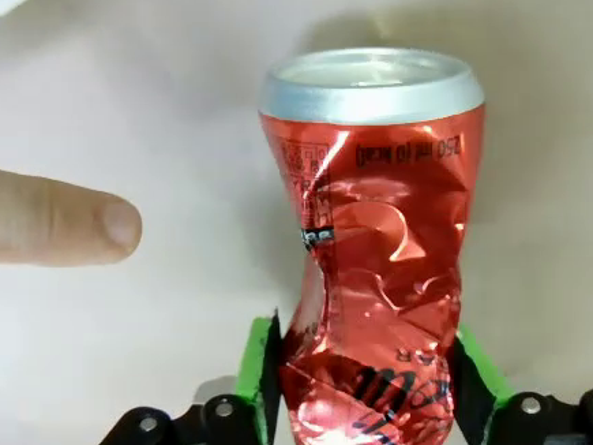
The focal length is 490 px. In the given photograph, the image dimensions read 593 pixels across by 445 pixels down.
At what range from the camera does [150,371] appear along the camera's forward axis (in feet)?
0.699

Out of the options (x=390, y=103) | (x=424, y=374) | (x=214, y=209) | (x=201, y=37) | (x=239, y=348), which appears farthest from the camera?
(x=239, y=348)

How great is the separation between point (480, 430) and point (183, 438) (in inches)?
2.66

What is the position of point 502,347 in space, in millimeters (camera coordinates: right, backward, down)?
(73, -166, 45)

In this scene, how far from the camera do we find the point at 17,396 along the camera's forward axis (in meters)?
0.262

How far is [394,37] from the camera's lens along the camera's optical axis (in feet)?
0.410

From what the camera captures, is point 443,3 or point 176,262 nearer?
point 443,3

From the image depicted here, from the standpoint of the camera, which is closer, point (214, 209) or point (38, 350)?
point (214, 209)

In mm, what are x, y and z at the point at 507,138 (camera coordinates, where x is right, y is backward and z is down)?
(59, -131, -23)

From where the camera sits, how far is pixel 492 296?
0.156 metres

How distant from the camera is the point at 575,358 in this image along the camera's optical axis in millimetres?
161

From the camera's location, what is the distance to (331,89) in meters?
0.092

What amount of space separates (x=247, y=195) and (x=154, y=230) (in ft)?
0.129

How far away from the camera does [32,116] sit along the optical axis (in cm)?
16.3

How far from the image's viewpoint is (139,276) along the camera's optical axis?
186 mm

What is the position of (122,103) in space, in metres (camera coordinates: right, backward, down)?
(-0.056, -0.152, -0.038)

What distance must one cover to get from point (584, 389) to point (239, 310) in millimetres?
139

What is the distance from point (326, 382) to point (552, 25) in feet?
0.354

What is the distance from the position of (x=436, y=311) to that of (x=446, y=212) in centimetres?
2.4

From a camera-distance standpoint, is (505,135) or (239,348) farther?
(239,348)

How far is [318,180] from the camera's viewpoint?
0.099m

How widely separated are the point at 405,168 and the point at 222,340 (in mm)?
123

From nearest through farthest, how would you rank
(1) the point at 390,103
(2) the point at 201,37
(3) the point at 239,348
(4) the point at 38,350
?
(1) the point at 390,103, (2) the point at 201,37, (3) the point at 239,348, (4) the point at 38,350
